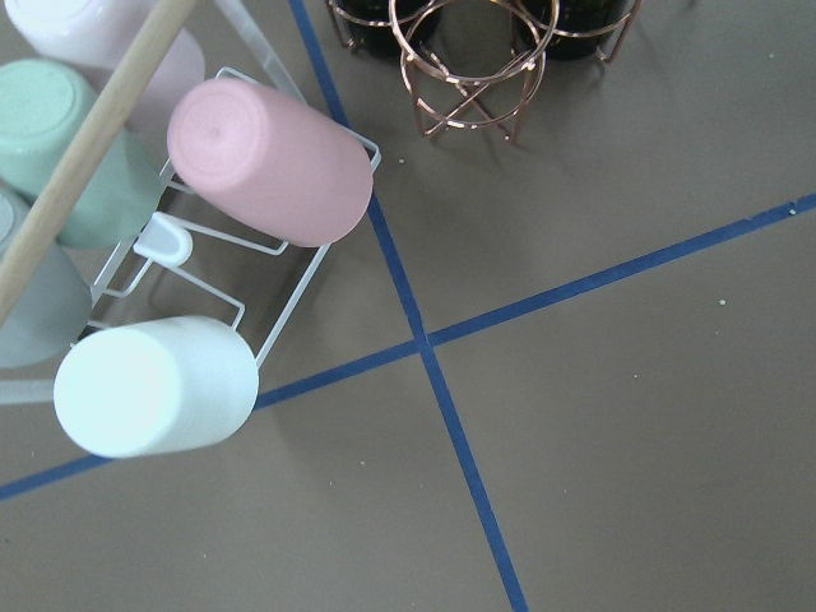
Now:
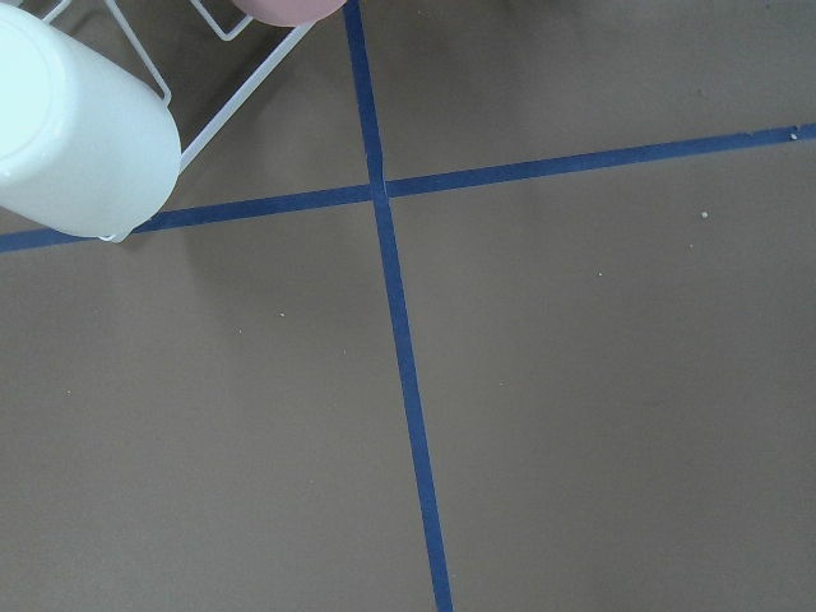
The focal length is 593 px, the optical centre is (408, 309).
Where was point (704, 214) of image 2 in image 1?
[722, 301]
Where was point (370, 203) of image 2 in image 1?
[417, 355]
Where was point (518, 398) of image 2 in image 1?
[583, 502]
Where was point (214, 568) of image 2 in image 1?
out of view
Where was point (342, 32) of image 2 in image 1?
[367, 223]
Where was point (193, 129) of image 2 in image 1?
[265, 326]
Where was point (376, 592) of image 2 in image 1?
out of view
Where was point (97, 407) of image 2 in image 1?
[228, 568]
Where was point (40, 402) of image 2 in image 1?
[184, 570]
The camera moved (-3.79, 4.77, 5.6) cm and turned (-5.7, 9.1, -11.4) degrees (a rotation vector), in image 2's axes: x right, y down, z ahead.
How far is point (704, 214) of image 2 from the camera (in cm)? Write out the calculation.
Same point in image 1: (722, 301)
Lens distortion: small
With the camera's turn undone = (722, 301) rotated by (5.7, -9.1, 11.4) degrees = (612, 294)
Parallax in x = 612 - 704 = -92 px
Pixels from centre = 612 - 408 = 204 px
Depth = (focal length · move right - pixels from centre · move ahead) / parallax = (593 · (-3.79) - 204 · 5.6) / (-92) = (-2247.47 - 1142.4) / (-92) = -3389.87 / (-92) = 36.8 cm
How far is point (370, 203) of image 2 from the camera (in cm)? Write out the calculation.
Same point in image 1: (417, 355)
Lens distortion: small
With the camera's turn undone = (417, 355) rotated by (5.7, -9.1, 11.4) degrees = (319, 288)
Parallax in y = 288 - 203 = 85 px
Pixels from centre = 288 - 309 = -21 px
Depth = (focal length · move down - pixels from centre · move ahead) / parallax = (593 · 4.77 - (-21) · 5.6) / 85 = (2828.61 - (-117.6)) / 85 = 2946.21 / 85 = 34.7 cm
